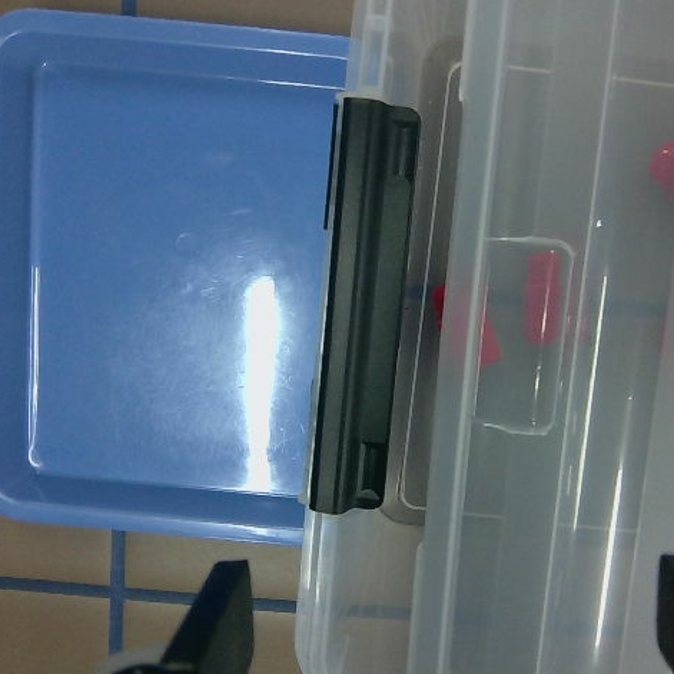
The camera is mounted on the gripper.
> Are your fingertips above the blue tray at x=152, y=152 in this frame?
no
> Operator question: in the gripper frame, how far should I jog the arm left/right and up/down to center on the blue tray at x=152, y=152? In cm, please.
left by 17.9 cm and up by 14.5 cm
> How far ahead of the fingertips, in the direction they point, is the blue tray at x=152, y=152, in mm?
298 mm
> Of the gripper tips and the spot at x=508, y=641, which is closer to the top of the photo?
the gripper tips
